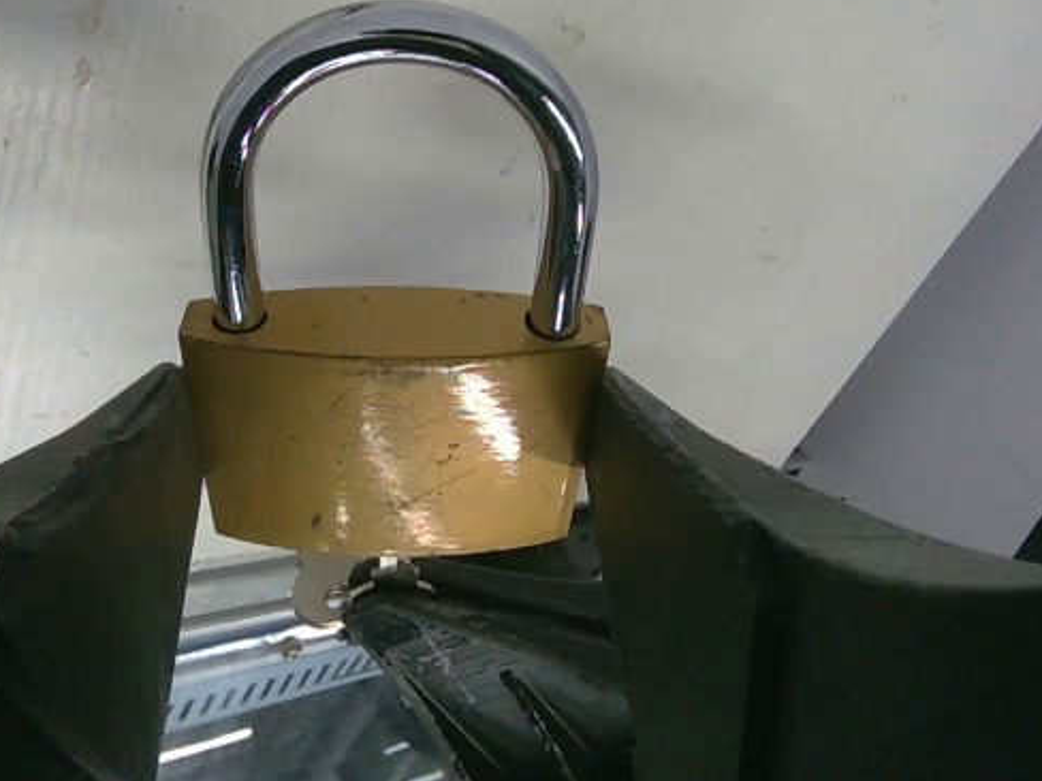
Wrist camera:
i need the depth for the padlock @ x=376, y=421 About 13.6 centimeters from the camera.
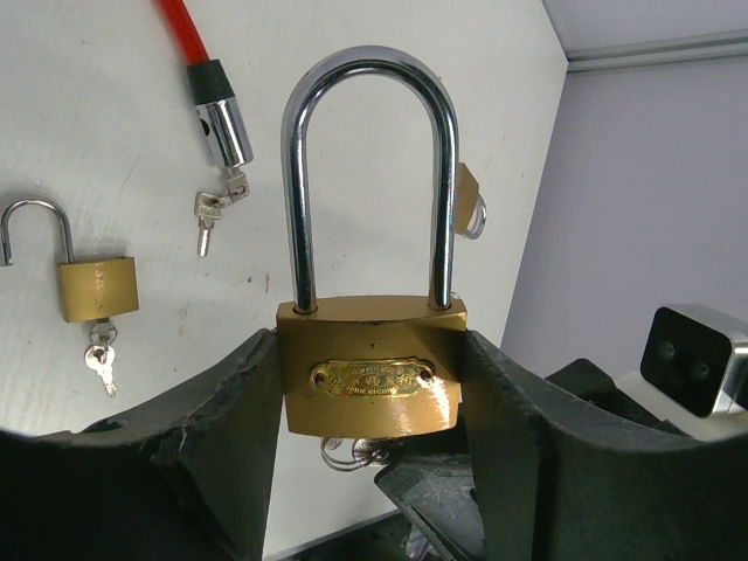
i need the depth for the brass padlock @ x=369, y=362 About 13.3 centimeters from the camera.
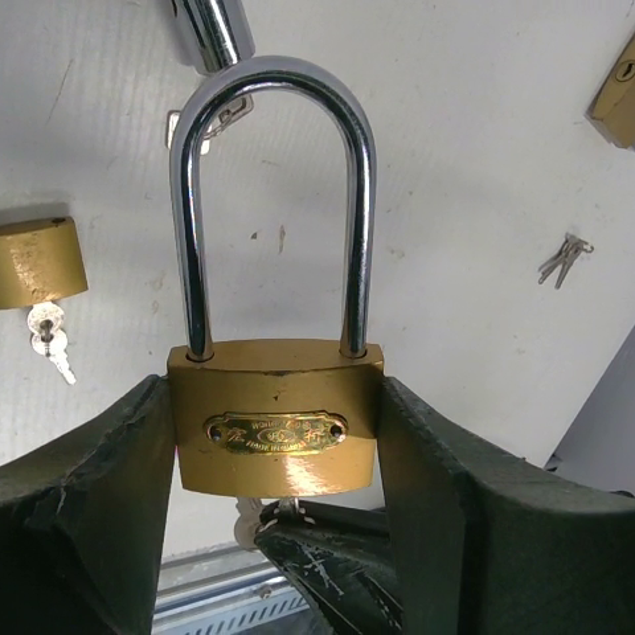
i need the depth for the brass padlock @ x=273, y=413 About 13.3 centimeters from the camera.
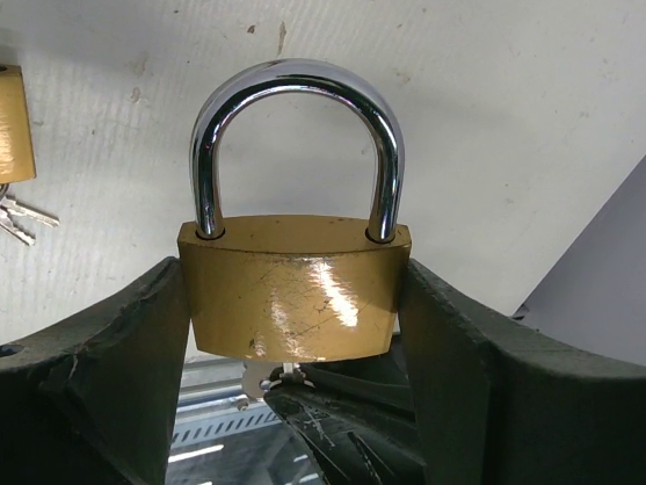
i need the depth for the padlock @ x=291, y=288 About 13.6 centimeters from the camera.
